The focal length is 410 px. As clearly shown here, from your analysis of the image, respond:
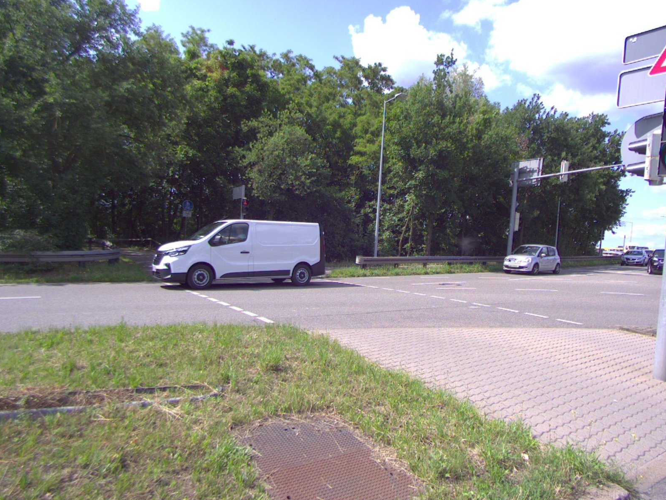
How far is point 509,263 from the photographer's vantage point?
22.1m

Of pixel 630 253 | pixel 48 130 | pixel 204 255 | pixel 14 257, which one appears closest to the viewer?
pixel 204 255

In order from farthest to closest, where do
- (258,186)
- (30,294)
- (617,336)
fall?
(258,186), (30,294), (617,336)

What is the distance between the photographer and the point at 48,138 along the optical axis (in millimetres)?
15011

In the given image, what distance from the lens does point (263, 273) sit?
12.3m

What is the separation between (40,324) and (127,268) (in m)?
9.60

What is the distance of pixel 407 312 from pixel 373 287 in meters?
3.95

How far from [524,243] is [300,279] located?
27.1m

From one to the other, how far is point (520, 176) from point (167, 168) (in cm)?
2089

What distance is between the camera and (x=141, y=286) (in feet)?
36.6

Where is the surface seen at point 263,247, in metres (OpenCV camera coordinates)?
(-2.04, -0.06, 12.28)

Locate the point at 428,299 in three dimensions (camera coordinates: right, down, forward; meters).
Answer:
(2.32, 1.15, 9.88)

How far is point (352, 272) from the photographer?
17.8 meters

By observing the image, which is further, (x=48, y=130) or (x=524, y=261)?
(x=524, y=261)

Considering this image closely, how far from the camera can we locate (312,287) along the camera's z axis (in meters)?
11.6

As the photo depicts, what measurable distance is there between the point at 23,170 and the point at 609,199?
45.4 metres

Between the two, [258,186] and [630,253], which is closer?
[258,186]

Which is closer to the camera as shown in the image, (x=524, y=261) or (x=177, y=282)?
(x=177, y=282)

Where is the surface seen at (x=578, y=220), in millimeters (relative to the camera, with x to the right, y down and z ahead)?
(26746, -3031, 43963)

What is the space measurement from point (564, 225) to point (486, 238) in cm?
1207

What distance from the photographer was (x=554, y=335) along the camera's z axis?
252 inches

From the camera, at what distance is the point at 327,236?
1354 centimetres

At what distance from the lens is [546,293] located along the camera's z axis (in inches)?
470
